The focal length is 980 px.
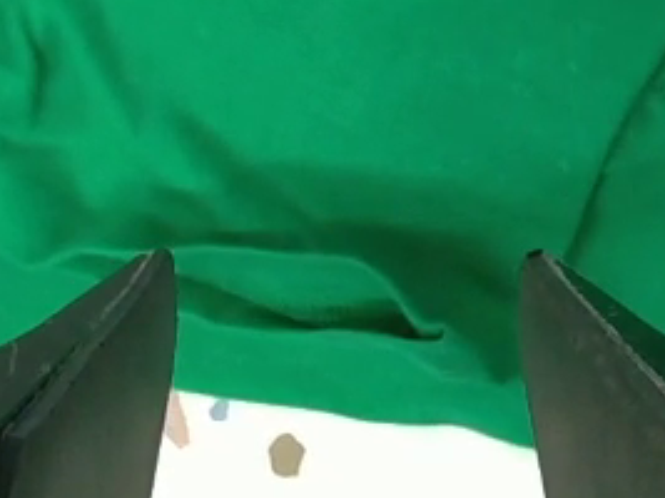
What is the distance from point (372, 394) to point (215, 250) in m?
0.06

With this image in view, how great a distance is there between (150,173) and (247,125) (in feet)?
0.12

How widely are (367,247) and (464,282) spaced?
26 mm

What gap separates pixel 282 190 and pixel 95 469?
151 mm

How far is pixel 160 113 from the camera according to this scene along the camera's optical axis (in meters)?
0.26

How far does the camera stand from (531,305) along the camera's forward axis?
14.1cm

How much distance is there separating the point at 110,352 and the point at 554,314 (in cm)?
5.5

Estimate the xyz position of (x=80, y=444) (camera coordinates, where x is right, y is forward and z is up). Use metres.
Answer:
(-0.025, 0.101, -0.020)

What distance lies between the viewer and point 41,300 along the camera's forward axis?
308 mm

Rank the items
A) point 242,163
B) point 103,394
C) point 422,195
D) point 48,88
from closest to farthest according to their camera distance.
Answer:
1. point 103,394
2. point 422,195
3. point 242,163
4. point 48,88

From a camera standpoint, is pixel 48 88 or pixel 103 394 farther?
pixel 48 88

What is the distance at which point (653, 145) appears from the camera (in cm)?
20.4

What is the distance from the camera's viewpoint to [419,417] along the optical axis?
10.13 inches

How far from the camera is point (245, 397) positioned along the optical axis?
284 mm

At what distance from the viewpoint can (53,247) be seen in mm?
271

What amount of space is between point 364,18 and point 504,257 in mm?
65

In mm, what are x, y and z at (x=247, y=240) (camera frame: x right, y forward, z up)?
(-22, 255, 3)

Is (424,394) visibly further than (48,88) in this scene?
No

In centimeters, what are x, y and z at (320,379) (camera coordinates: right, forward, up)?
(-0.3, 26.6, -3.4)

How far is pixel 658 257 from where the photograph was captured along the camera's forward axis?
21.1 cm

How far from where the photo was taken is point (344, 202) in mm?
244

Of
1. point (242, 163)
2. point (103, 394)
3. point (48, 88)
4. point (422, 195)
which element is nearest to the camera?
point (103, 394)

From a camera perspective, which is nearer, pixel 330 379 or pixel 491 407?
pixel 491 407
